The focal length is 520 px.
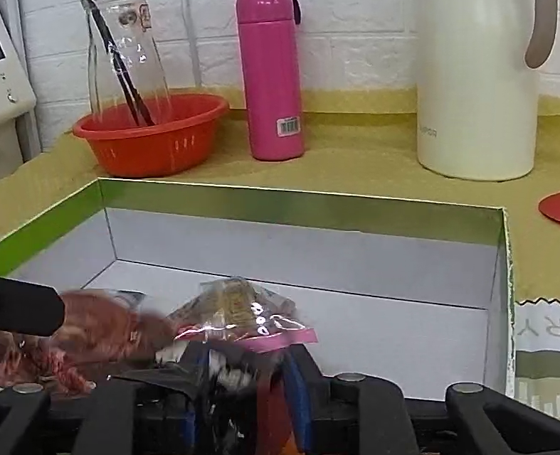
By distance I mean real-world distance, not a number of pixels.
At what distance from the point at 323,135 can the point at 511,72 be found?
9.88 inches

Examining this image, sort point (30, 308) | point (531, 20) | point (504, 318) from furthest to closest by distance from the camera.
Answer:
1. point (531, 20)
2. point (504, 318)
3. point (30, 308)

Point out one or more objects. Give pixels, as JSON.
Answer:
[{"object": "box", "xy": [502, 286]}]

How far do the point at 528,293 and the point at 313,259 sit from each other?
14.5 centimetres

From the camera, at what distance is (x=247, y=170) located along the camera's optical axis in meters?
0.567

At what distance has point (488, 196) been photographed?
467 millimetres

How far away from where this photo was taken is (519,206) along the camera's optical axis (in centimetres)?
44.3

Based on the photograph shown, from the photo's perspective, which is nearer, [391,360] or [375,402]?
[375,402]

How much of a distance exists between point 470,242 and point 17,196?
48.7 cm

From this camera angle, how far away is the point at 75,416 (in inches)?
3.21

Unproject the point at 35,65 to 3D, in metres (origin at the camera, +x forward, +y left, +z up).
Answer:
(0.733, 0.376, 0.252)

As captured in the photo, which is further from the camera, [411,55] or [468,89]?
[411,55]

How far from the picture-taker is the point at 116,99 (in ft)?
1.864

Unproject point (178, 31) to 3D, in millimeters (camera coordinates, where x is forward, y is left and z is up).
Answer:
(652, 130, 257)

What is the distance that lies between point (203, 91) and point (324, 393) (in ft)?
2.042

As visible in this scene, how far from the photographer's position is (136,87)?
1.866ft

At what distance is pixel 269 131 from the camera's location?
580 millimetres

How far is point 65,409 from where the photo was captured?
83 mm
